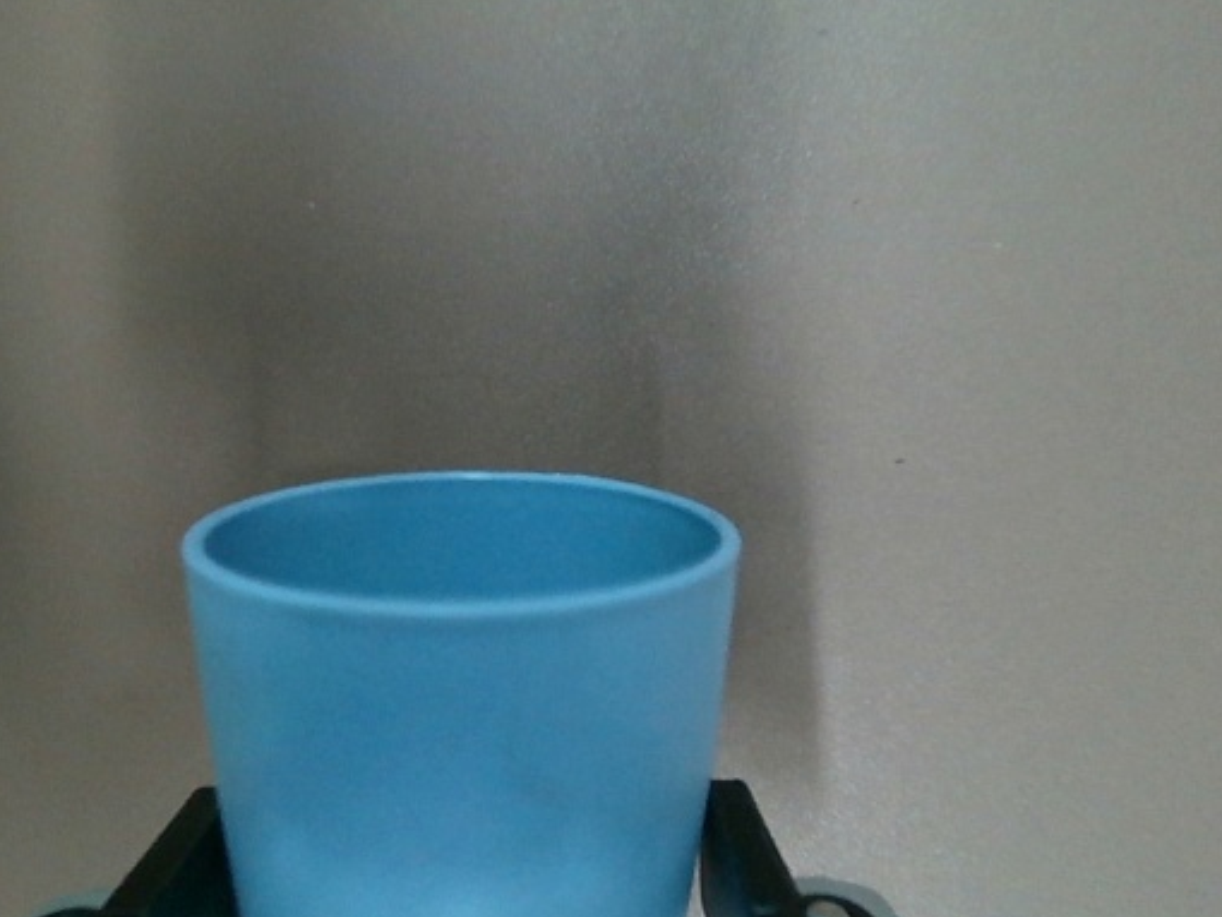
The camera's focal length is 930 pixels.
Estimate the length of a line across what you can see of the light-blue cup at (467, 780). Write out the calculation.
Physical size ≈ 7.1 cm
Edges: (217, 780), (707, 780)
Size in the image = 707 − 217 = 490 px
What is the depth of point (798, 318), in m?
0.184
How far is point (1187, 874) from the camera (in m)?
0.173
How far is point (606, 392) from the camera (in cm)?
18.8
